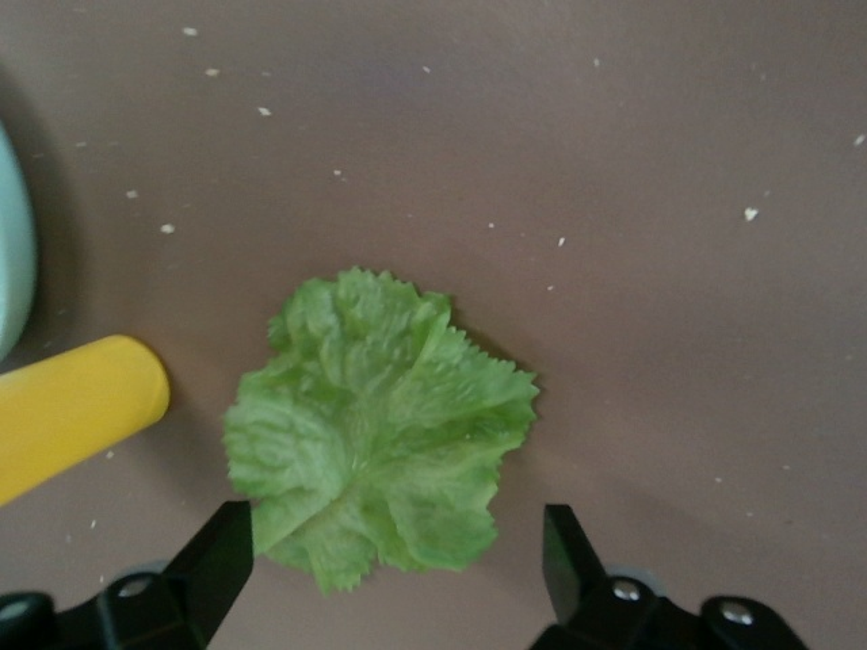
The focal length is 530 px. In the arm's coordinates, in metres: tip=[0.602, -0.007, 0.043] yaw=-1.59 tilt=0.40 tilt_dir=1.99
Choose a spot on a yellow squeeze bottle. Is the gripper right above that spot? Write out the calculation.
Yellow squeeze bottle: pixel (86, 398)
Going straight down, the gripper lands at: (439, 465)
Offset right in the picture ~ -0.144 m
Offset up in the picture ~ 0.016 m
Picture right, in the arm's axes = (cos(yaw), sin(yaw)) = (cos(-1.59), sin(-1.59)) = (-0.019, -1.000)
Picture up, in the arm's axes = (-sin(yaw), cos(yaw)) = (1.000, -0.019)
Move = offset right * picture right + offset up * picture up = -0.144 * (-0.019, -1.000) + 0.016 * (1.000, -0.019) = (0.019, 0.144) m
Goal = tip + move = (0.602, -0.007) + (0.019, 0.144) = (0.621, 0.137) m
Distance to move = sqrt(0.019**2 + 0.144**2) = 0.145 m
Lined up (within 0.02 m)? 0.145 >= 0.02, so no
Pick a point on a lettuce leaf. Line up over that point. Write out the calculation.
Lettuce leaf: pixel (369, 439)
Going straight down, the gripper lands at: (439, 465)
Offset right in the picture ~ -0.028 m
Offset up in the picture ~ 0.005 m
Picture right, in the arm's axes = (cos(yaw), sin(yaw)) = (cos(-1.59), sin(-1.59)) = (-0.019, -1.000)
Picture up, in the arm's axes = (-sin(yaw), cos(yaw)) = (1.000, -0.019)
Move = offset right * picture right + offset up * picture up = -0.028 * (-0.019, -1.000) + 0.005 * (1.000, -0.019) = (0.006, 0.028) m
Goal = tip + move = (0.602, -0.007) + (0.006, 0.028) = (0.608, 0.021) m
Distance to move = sqrt(0.006**2 + 0.028**2) = 0.029 m
Lined up before the move (within 0.02 m)? 0.029 >= 0.02, so no
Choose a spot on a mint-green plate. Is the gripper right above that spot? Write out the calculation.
Mint-green plate: pixel (16, 220)
Going straight down, the gripper lands at: (439, 465)
Offset right in the picture ~ -0.193 m
Offset up in the picture ~ 0.086 m
Picture right, in the arm's axes = (cos(yaw), sin(yaw)) = (cos(-1.59), sin(-1.59)) = (-0.019, -1.000)
Picture up, in the arm's axes = (-sin(yaw), cos(yaw)) = (1.000, -0.019)
Move = offset right * picture right + offset up * picture up = -0.193 * (-0.019, -1.000) + 0.086 * (1.000, -0.019) = (0.090, 0.191) m
Goal = tip + move = (0.602, -0.007) + (0.090, 0.191) = (0.692, 0.184) m
Distance to move = sqrt(0.090**2 + 0.191**2) = 0.211 m
Lined up (within 0.02 m)? 0.211 >= 0.02, so no
